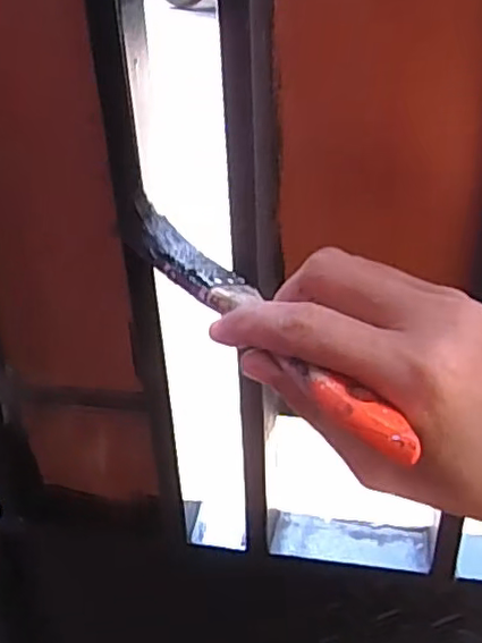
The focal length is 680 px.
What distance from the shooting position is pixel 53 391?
411 millimetres

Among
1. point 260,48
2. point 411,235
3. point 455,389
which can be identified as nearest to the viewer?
point 455,389

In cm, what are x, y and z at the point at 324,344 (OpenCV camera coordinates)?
(2.6, 0.7, 21.1)

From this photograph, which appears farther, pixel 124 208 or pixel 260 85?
pixel 124 208

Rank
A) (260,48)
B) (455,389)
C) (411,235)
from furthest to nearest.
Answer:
(411,235) > (260,48) > (455,389)

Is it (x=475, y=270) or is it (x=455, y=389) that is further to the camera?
(x=475, y=270)

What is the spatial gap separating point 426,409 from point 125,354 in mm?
199

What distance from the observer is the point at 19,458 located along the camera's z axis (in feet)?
1.50

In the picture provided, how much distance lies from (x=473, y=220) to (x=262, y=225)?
9.1 cm

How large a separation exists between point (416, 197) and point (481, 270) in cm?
4.2

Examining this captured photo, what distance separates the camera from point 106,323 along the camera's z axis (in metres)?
0.36

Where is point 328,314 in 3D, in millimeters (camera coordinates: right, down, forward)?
(28, -2, 217)

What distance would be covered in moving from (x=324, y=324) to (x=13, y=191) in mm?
197

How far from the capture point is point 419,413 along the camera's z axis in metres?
0.20

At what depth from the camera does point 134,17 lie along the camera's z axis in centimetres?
26.9

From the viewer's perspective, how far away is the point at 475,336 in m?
0.20

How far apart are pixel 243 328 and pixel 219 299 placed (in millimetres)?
30

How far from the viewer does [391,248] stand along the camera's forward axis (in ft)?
0.98

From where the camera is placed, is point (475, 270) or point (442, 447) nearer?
point (442, 447)

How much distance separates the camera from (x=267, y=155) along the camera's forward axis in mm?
286

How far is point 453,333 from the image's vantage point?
0.20 m

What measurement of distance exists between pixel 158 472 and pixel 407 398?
0.24m

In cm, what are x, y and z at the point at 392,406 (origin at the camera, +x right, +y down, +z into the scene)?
(4.6, 2.5, 20.5)
